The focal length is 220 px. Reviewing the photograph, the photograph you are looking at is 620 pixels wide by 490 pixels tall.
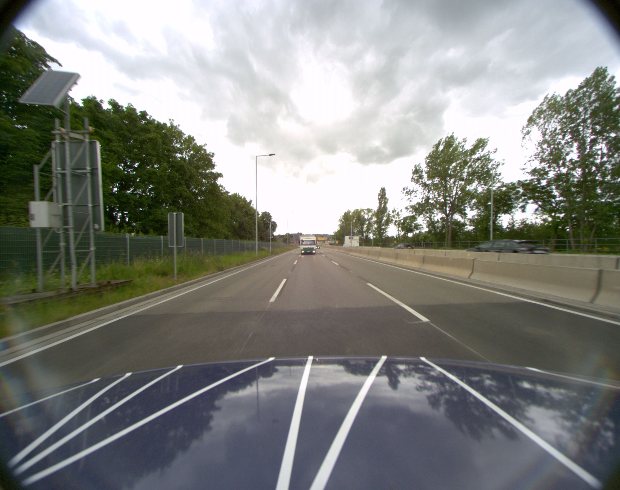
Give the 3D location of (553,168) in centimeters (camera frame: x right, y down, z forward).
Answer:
(2528, -824, 2270)

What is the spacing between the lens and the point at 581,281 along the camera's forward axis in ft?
16.2

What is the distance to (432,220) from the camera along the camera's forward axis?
4428 centimetres

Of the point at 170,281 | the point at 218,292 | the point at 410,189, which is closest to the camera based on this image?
the point at 218,292

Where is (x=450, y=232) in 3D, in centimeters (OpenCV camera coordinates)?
(2618, -282, 4082)

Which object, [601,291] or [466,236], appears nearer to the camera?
[601,291]

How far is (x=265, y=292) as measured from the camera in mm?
7667

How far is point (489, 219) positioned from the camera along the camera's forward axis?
31439 millimetres

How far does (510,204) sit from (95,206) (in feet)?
135

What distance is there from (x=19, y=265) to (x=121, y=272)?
2.44 m

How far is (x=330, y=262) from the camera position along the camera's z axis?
15.8 m

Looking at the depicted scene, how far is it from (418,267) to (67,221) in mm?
13726

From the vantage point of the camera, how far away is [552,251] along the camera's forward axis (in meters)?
9.24

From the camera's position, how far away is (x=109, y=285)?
6.77 meters

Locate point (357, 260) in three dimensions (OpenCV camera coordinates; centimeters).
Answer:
(361, 103, 1720)

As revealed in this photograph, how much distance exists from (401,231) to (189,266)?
6128 cm

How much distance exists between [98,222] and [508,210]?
41.5 m

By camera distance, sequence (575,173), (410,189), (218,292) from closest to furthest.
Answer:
(218,292), (575,173), (410,189)

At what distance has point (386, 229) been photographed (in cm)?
7650

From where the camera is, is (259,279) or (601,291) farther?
(259,279)

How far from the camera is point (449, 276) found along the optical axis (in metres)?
8.70

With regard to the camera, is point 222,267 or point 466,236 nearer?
point 222,267

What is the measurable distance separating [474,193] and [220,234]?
132 ft
